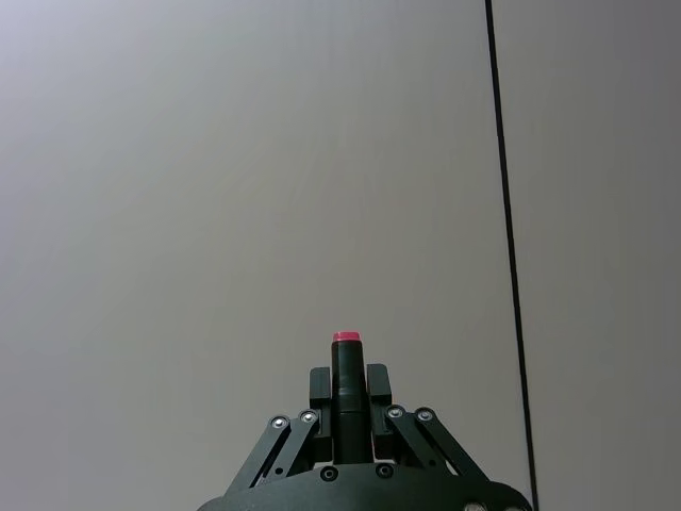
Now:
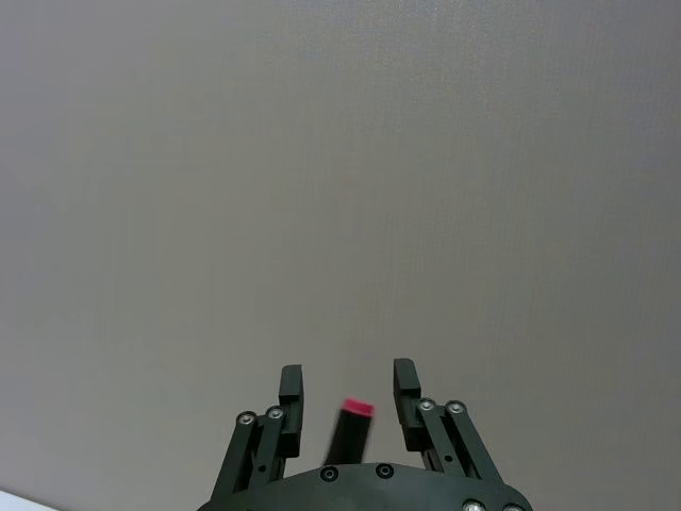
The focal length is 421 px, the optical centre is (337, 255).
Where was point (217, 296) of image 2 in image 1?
[170, 440]
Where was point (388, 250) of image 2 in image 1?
[266, 394]
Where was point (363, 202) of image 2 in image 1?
[244, 366]
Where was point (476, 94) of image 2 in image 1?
[293, 291]
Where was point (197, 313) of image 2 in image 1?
[159, 454]
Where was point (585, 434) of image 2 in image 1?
hidden
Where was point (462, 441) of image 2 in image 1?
on the gripper
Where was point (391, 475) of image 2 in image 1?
on the gripper
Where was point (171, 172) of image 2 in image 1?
[126, 363]
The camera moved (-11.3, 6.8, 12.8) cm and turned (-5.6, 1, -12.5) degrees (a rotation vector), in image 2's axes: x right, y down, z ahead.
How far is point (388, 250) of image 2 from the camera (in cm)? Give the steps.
Same point in image 1: (266, 394)
Lens distortion: small
With the camera's turn undone = (266, 394) rotated by (5.6, -1, 12.5) degrees = (237, 332)
Disparity in x = 237 − 388 = -151 px
Pixels from centre = 237 − 337 = -100 px
Depth = (focal length × move right − pixels from centre × move ahead) ÷ disparity = (421 × (-11.3) − (-100) × 12.8) ÷ (-151) = (-4757.3 − (-1280)) ÷ (-151) = -3477.3 ÷ (-151) = 23.0 cm
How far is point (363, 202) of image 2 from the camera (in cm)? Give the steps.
Same point in image 1: (244, 366)
Lens distortion: small
With the camera's turn undone = (244, 366) rotated by (5.6, -1, 12.5) degrees = (221, 301)
Disparity in x = 221 − 363 = -142 px
Pixels from centre = 221 − 337 = -116 px
Depth = (focal length × move right − pixels from centre × move ahead) ÷ disparity = (421 × (-11.3) − (-116) × 12.8) ÷ (-142) = (-4757.3 − (-1484.8)) ÷ (-142) = -3272.5 ÷ (-142) = 23.0 cm
